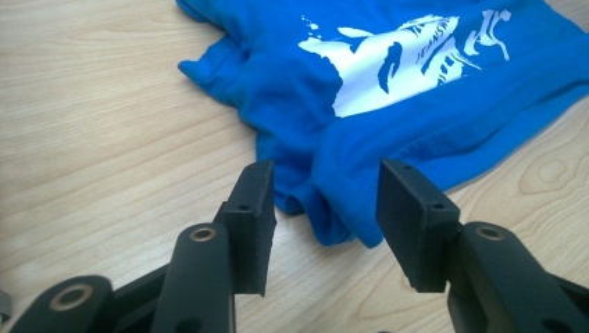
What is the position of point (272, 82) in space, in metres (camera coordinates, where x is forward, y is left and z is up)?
(0.172, 0.013, 0.048)

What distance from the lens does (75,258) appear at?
0.445ft

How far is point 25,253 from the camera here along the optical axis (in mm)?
134

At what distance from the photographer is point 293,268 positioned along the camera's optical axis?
0.145 m

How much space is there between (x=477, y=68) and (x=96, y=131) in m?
0.263

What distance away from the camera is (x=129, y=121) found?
0.174m

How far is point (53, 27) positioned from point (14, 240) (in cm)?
14.9

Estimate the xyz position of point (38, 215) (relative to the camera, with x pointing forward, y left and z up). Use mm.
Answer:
(143, 122, -23)

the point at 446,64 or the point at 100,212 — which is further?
the point at 446,64

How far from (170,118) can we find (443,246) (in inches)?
6.26

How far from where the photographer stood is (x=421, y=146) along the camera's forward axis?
0.573 ft

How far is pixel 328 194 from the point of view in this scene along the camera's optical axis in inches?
5.12

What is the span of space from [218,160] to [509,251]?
13.9cm

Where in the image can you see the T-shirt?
(334, 214)

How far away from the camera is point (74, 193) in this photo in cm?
15.0

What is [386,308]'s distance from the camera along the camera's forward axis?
0.463 feet

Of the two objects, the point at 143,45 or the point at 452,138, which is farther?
the point at 143,45

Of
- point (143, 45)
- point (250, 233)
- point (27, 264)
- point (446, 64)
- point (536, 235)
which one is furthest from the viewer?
point (446, 64)
